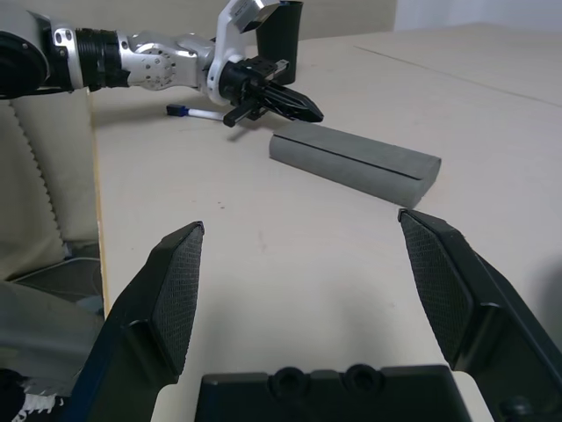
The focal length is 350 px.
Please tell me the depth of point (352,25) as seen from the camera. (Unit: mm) About 1282 millimeters.
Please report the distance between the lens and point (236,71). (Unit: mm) About 377 millimeters.
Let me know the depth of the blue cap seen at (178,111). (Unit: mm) About 413 millimeters.
